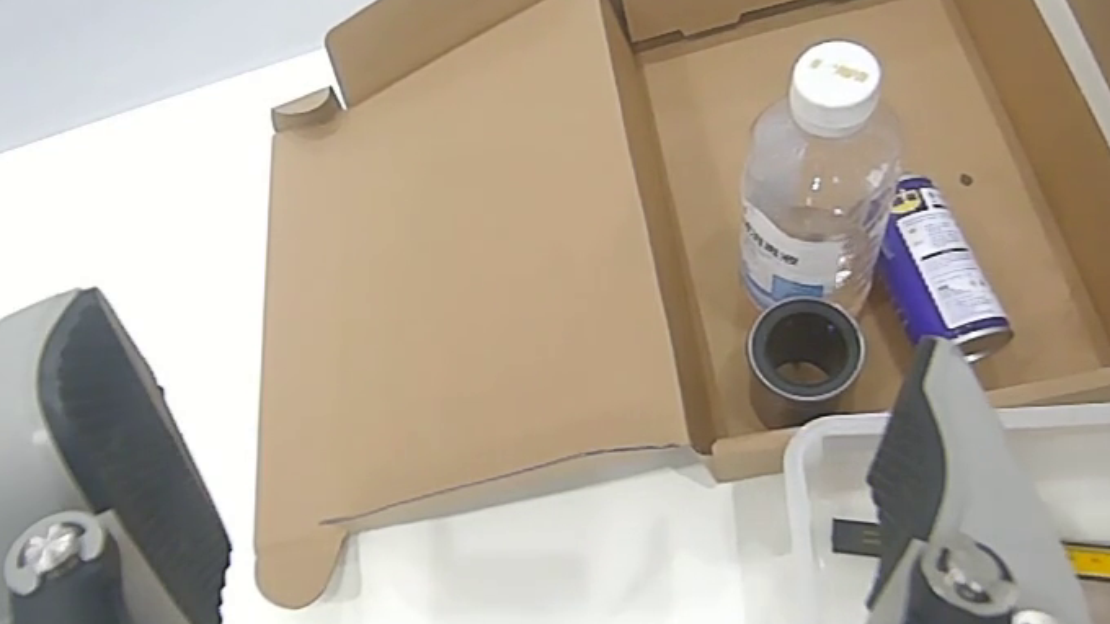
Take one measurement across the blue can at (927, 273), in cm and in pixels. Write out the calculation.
True size: about 4.4 cm
Edge pixels: (888, 295), (971, 250)
Apparent size = sqrt((971 - 888)^2 + (295 - 250)^2) = 94 px
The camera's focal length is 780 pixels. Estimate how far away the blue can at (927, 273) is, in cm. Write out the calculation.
Depth = focal length * true size / apparent size = 780 * 4.4 / 94 = 36.5 cm
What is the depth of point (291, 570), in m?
0.430
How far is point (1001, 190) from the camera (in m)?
0.424
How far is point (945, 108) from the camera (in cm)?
45.3
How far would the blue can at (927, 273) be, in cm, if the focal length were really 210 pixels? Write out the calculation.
Depth = focal length * true size / apparent size = 210 * 4.4 / 94 = 9.8 cm
